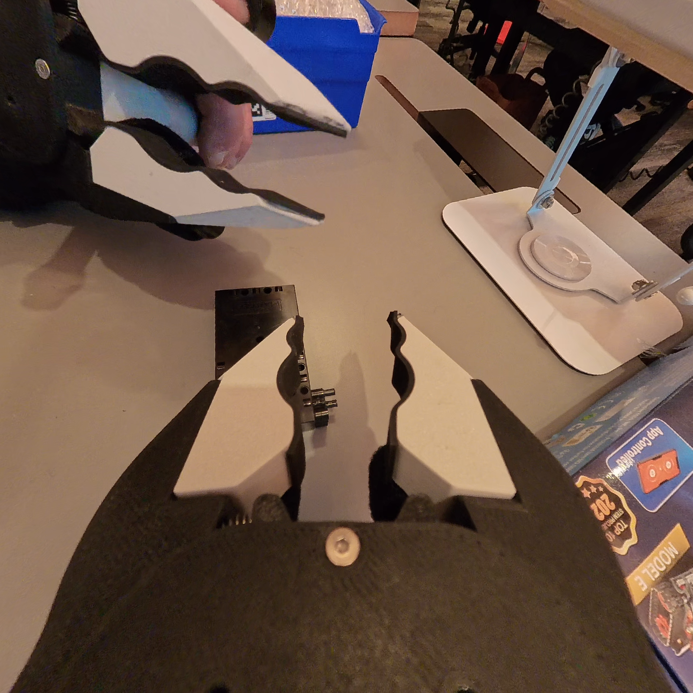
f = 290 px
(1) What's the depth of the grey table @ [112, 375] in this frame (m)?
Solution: Approx. 0.194 meters
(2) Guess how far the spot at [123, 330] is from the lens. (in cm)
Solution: Approx. 21.1 centimeters
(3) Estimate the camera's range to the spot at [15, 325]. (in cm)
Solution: Approx. 20.2 centimeters
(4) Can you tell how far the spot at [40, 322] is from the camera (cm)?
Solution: Approx. 20.5 centimeters
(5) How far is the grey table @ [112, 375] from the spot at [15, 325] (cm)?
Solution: Approx. 8.1 centimeters
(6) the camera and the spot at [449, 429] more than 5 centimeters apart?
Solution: Yes
